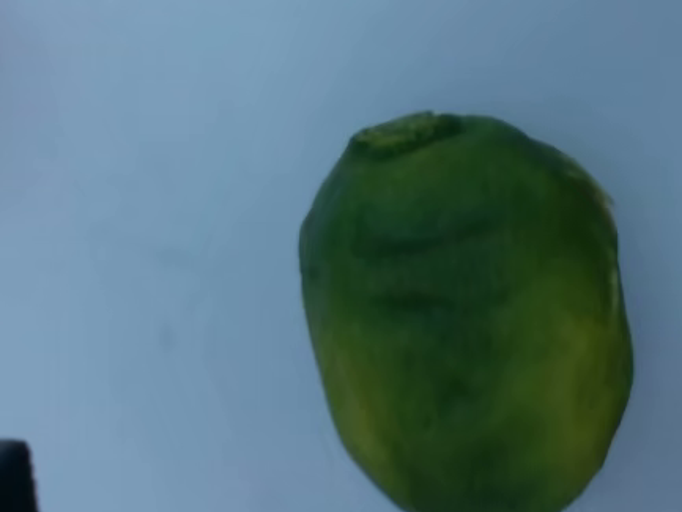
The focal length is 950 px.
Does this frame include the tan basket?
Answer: no
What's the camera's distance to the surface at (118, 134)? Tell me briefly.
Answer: 22.4 centimetres or so.
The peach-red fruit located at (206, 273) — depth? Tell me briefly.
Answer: No peach-red fruit in view, so I can't say.
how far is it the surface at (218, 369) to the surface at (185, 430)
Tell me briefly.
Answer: Looks like 1.8 centimetres.
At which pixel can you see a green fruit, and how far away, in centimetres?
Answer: (465, 328), 19.0 centimetres
